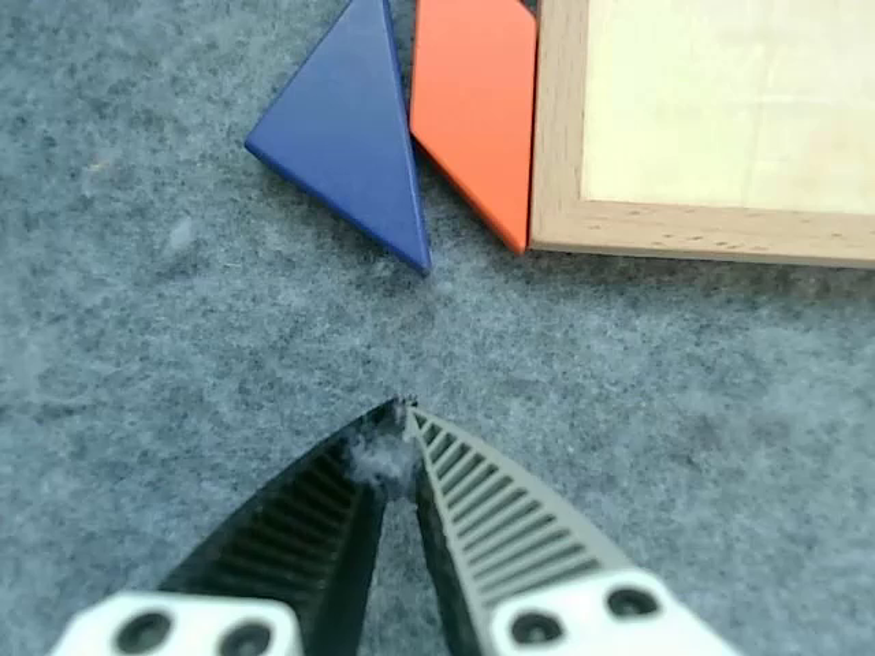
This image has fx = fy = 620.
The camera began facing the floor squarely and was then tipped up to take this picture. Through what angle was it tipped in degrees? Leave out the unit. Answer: 4
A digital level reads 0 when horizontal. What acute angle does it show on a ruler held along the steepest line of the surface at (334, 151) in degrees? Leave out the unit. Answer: 1
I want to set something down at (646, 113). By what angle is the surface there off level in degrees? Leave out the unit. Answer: 1
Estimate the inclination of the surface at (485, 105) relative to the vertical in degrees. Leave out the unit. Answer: 86
